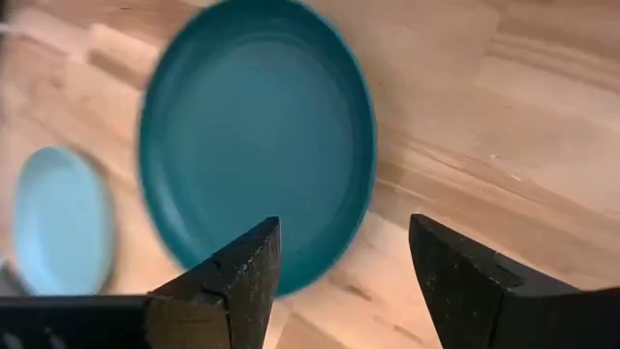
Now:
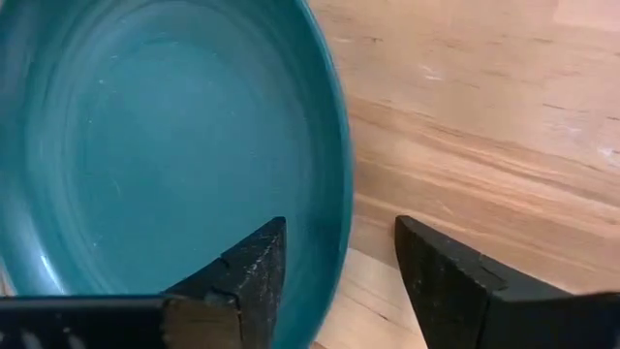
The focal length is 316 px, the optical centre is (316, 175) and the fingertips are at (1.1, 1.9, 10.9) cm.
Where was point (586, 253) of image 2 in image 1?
[479, 210]
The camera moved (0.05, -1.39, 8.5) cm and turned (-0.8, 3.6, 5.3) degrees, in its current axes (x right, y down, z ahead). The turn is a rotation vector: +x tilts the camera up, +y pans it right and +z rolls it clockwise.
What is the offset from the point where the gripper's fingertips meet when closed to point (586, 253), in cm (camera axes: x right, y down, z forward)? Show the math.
Match in image 1: (479, 210)
Lens distortion: small
Corrected for the turn = (479, 210) rotated by (0.8, -3.6, -5.3) degrees = (457, 191)
Shift in x = 457 − 586 = -129 px
Pixels from centre = 457 − 316 = 141 px
Depth = (focal length × move right − pixels from centre × move ahead) / shift = (316 × 0.05 − 141 × 8.5) / (-129) = (15.8 − 1198.5) / (-129) = -1182.7 / (-129) = 9.2 cm
Right of the camera = (x − centre x) × depth / focal length = (586 − 316) × 9.2 / 316 = 7.9 cm
Down from the camera = (y − centre y) × depth / focal length = (253 − 175) × 9.2 / 316 = 2.3 cm
From the fingertips = (right, down, depth) − fingertips = (7.9, 2.3, 9.2) − (1.1, 1.9, 10.9) = (6.8, 0.4, -1.7) cm
If I closed now, would that point be between the fingertips? no
